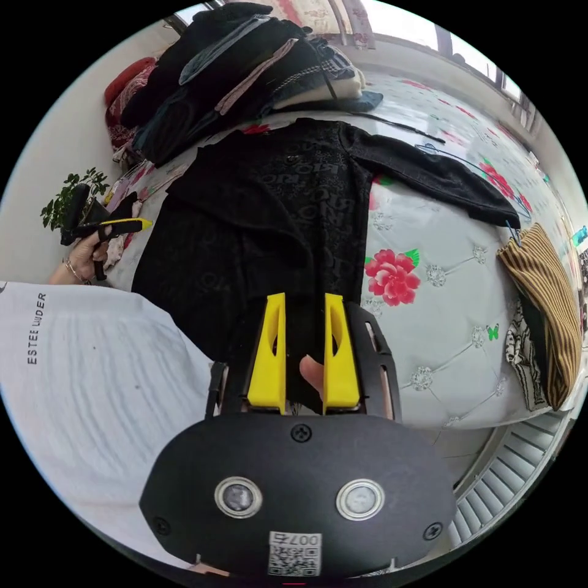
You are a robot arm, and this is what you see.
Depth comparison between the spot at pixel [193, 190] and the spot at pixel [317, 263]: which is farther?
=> Probably the spot at pixel [193, 190].
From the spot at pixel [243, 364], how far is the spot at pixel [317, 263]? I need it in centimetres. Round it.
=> I get 19 centimeters.
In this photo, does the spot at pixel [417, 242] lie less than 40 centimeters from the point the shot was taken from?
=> yep
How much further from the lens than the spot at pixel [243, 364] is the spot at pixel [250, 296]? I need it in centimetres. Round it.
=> About 18 centimeters.
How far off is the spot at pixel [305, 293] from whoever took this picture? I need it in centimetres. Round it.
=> Roughly 23 centimeters from the viewpoint.
